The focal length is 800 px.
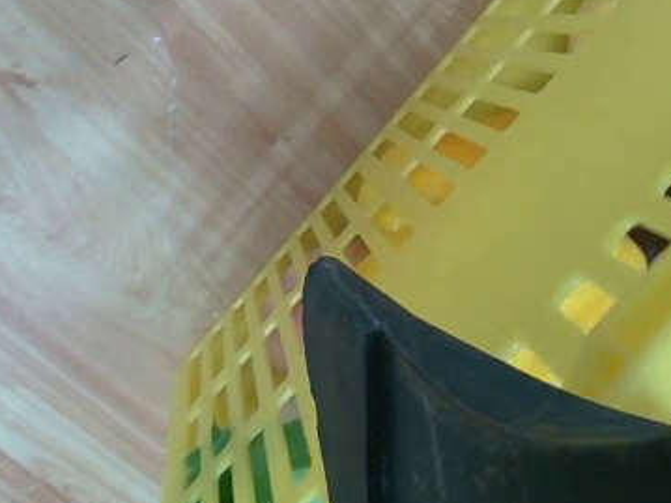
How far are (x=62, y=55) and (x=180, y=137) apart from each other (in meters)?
0.061

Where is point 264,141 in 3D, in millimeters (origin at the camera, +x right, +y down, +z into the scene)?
(-31, -48, 346)

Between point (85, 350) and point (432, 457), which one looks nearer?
point (432, 457)

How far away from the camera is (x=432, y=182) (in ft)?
0.878

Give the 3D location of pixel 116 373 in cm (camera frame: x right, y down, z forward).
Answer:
(-10.1, 5.6, 36.5)

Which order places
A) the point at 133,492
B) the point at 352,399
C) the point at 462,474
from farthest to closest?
the point at 133,492, the point at 352,399, the point at 462,474

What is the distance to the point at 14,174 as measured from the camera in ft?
1.052

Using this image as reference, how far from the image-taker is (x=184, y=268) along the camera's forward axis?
356 millimetres

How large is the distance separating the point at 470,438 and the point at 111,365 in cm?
31.5

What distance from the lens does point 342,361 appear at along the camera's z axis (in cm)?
11.7

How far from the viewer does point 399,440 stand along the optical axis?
3.57 inches

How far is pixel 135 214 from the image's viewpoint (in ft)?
1.121

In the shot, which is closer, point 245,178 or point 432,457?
point 432,457

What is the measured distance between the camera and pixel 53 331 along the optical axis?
1.146 ft

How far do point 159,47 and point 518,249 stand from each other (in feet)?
0.602

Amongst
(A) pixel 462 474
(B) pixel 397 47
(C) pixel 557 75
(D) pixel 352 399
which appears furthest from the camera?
(B) pixel 397 47

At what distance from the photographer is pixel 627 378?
0.480 ft

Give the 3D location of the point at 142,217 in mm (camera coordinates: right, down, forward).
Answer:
(-84, -14, 343)

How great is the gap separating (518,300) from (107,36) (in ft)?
0.673

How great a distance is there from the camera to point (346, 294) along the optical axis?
4.65 inches

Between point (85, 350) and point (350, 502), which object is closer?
point (350, 502)

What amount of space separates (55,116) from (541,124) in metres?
0.191
